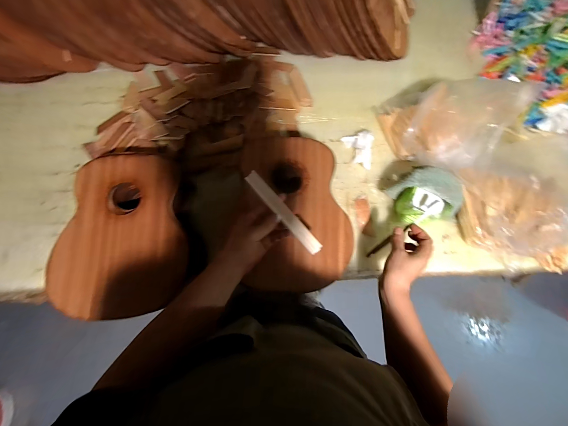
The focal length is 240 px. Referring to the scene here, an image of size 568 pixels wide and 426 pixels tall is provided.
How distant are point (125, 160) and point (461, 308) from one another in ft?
5.42

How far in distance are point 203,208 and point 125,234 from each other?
6.21 inches

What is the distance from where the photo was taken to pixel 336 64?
73.2cm

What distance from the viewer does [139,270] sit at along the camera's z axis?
17.01 inches

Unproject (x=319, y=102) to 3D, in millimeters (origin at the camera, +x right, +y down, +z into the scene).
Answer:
(110, -343, 742)

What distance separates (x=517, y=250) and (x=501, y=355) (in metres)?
1.28

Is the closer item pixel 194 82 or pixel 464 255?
pixel 464 255

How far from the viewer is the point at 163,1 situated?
50.9cm

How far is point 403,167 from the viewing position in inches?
23.36

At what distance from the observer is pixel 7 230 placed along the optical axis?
0.54 metres

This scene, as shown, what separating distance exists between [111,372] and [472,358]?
167.8cm

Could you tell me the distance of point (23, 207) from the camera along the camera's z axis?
564 millimetres

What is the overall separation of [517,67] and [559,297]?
4.765 feet

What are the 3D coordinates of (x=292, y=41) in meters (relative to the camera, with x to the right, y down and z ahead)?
(0.021, -0.436, 0.608)

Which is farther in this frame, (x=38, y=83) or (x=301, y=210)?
(x=38, y=83)

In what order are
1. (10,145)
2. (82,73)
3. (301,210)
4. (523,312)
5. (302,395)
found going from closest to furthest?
(302,395) < (301,210) < (10,145) < (82,73) < (523,312)

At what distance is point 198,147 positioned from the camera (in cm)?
58.3

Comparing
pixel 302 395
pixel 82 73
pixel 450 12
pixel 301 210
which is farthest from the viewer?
pixel 450 12

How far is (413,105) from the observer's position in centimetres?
58.8

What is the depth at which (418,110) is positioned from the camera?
1.908 ft

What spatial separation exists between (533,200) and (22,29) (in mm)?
1169

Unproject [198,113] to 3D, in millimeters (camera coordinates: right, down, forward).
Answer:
(-214, -249, 598)

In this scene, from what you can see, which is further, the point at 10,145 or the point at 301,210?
the point at 10,145
